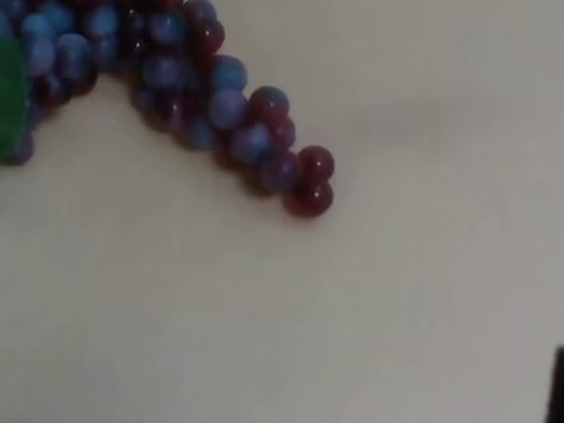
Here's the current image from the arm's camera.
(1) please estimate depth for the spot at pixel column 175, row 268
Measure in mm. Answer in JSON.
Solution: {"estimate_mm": 357}
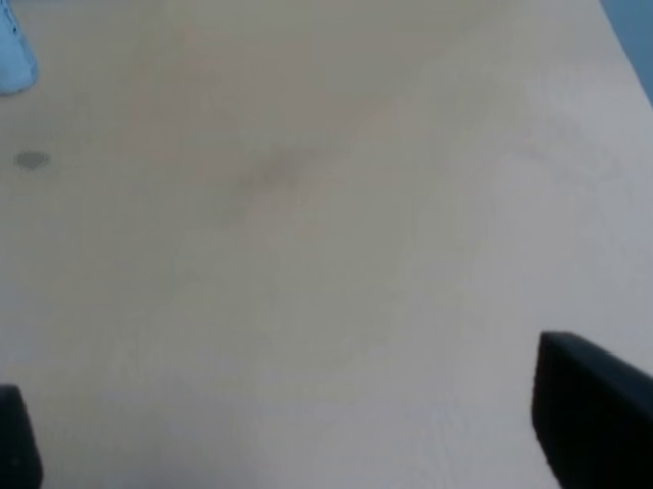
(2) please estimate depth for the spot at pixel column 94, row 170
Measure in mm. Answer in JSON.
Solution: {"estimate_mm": 400}
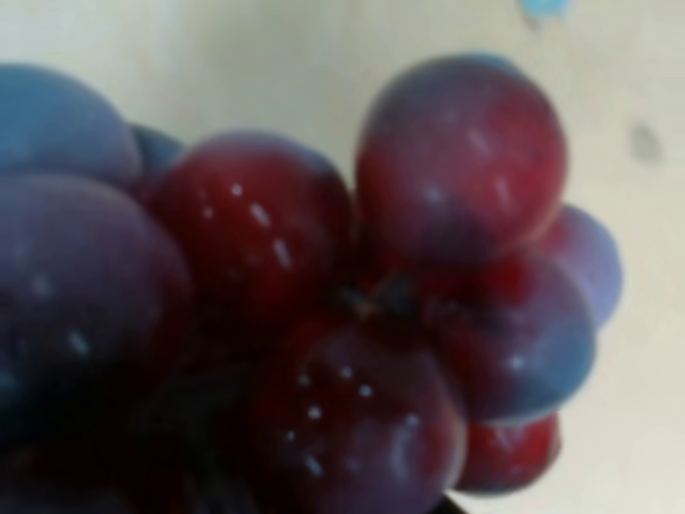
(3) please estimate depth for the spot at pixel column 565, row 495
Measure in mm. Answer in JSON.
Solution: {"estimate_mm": 272}
